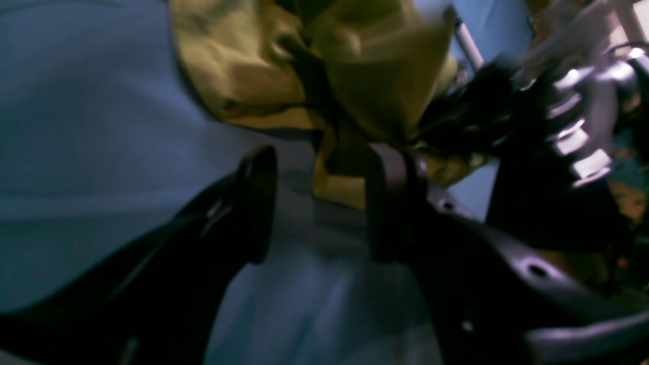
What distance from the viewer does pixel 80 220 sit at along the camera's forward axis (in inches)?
5.35

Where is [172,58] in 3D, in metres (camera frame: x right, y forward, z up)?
(-0.103, 0.179, 0.083)

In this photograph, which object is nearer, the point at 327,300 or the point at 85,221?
the point at 85,221

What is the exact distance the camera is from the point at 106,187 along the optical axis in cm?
14.5

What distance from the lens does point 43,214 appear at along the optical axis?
128 millimetres

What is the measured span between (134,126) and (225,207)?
121mm

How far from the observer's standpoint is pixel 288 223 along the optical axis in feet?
0.671

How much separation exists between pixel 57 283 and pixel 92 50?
0.125m

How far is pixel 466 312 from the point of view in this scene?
0.067m

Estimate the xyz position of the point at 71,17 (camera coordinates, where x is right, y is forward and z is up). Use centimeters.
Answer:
(-14.5, 15.1, 9.4)

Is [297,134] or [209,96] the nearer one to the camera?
[209,96]

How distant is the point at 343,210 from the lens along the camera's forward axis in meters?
0.238

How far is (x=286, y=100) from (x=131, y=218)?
0.432 ft

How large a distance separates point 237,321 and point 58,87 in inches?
6.39

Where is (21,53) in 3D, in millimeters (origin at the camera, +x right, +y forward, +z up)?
(-156, 135, 67)

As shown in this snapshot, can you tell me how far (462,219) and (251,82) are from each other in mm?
181

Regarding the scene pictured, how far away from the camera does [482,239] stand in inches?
2.48

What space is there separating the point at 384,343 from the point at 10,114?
282mm

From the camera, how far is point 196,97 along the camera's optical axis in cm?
18.3

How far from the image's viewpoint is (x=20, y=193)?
0.125m
